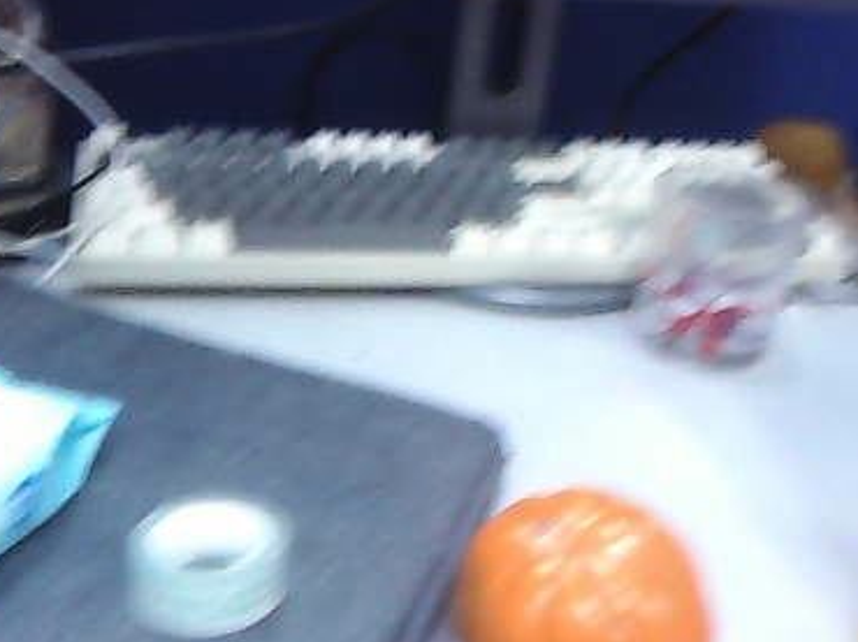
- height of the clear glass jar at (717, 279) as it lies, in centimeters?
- 8.3 cm.
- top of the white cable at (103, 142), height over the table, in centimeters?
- 5.5 cm.
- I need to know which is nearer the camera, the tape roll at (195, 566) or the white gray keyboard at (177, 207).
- The tape roll.
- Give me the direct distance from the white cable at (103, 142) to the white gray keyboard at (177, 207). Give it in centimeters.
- 8.2 cm.
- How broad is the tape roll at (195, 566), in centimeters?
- 4.7 cm.
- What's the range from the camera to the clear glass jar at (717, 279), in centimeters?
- 53.0 cm.
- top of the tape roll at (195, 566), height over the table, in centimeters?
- 4.2 cm.
